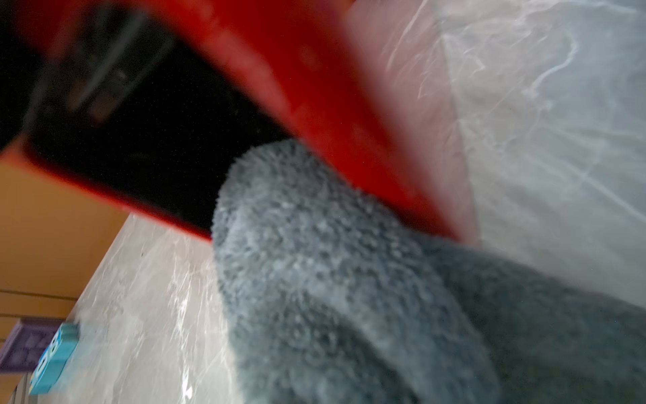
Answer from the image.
The small blue box seen at <51, 357> is how far from the camera?
Answer: 30.8 cm
If you measured from the camera, how much farther would the spot at pixel <71, 317> be than the spot at pixel <414, 12>?
Answer: 17.6 cm
How far is the spot at pixel <120, 217> from where the picture was taken?
Answer: 46.3 cm
Between the spot at pixel <506, 111> and the spot at pixel <171, 323>, which is further from where the shot was taken?
Answer: the spot at pixel <171, 323>
How far are the spot at pixel <81, 253> and the small blue box seen at <51, 357> from each other?
Answer: 18.1 cm
